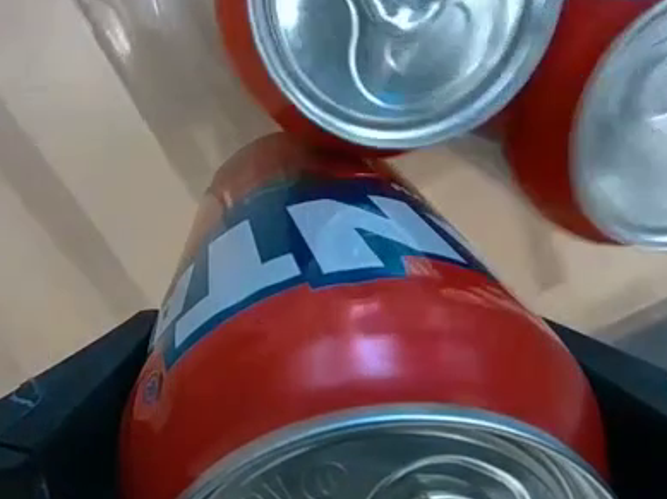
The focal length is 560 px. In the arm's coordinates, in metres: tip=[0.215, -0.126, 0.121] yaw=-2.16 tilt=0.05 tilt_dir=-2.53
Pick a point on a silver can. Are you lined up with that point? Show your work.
Silver can: at (426, 480)
Where the gripper would land: (344, 342)
Gap right in the picture: about 0.003 m
Gap up in the picture: about 0.008 m, ignoring height (the point only appears below the landing spot because of the viewpoint)
Picture right, in the arm's axes = (cos(yaw), sin(yaw)) = (cos(-2.16), sin(-2.16)) = (-0.556, -0.831)
Picture up, in the arm's axes = (-sin(yaw), cos(yaw)) = (0.831, -0.556)
Move = gap right * picture right + gap up * picture up = 0.003 * (-0.556, -0.831) + 0.008 * (0.831, -0.556) = (0.005, -0.007) m
New position = tip + move = (0.215, -0.126) + (0.005, -0.007) = (0.220, -0.133) m
Distance to move = sqrt(0.005^2 + (-0.007)^2) = 0.009 m
Lined up (within 0.02 m)? 0.009 < 0.02, so yes
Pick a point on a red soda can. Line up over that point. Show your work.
Red soda can: at (360, 417)
Where the gripper would land: (344, 342)
Gap right in the picture: about -0.005 m, ignoring height (the point only appears right of the landing spot because of the viewpoint)
Gap up in the picture: about 0.018 m, ignoring height (the point only appears below the landing spot because of the viewpoint)
Picture right, in the arm's axes = (cos(yaw), sin(yaw)) = (cos(-2.16), sin(-2.16)) = (-0.556, -0.831)
Picture up, in the arm's axes = (-sin(yaw), cos(yaw)) = (0.831, -0.556)
Move = gap right * picture right + gap up * picture up = -0.005 * (-0.556, -0.831) + 0.018 * (0.831, -0.556) = (0.018, -0.006) m
New position = tip + move = (0.215, -0.126) + (0.018, -0.006) = (0.233, -0.132) m
Distance to move = sqrt(0.018^2 + (-0.006)^2) = 0.019 m
Lined up before the move (within 0.02 m)? 0.019 < 0.02, so yes
